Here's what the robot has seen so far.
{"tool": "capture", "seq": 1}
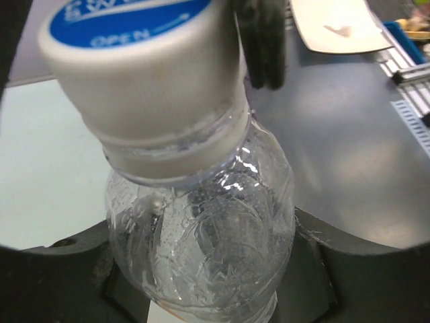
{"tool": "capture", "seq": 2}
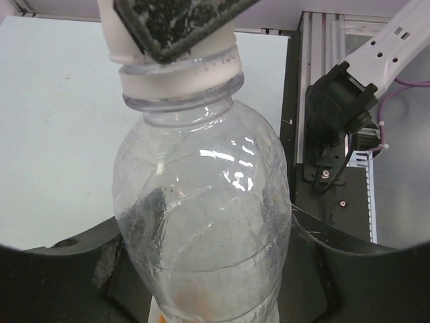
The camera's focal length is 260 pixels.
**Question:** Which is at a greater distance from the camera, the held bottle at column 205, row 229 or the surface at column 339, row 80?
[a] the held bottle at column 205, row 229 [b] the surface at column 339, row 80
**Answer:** b

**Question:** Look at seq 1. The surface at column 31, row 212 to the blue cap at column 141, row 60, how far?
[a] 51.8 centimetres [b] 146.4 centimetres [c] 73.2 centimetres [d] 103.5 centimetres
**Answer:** a

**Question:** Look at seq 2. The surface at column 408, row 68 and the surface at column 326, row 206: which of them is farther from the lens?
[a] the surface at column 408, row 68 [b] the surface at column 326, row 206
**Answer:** a

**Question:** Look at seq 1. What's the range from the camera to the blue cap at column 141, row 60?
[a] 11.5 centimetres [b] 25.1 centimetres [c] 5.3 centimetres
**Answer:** c

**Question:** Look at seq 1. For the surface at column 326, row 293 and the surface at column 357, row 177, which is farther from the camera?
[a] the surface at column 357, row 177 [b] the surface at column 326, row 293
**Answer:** a

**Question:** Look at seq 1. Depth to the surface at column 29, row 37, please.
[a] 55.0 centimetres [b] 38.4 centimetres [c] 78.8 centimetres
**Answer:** a

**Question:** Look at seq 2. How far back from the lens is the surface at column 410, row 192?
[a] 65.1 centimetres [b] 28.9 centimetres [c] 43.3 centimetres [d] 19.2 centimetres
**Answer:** c

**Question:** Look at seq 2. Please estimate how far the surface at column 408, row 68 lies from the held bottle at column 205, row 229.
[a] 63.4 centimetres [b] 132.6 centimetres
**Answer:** a

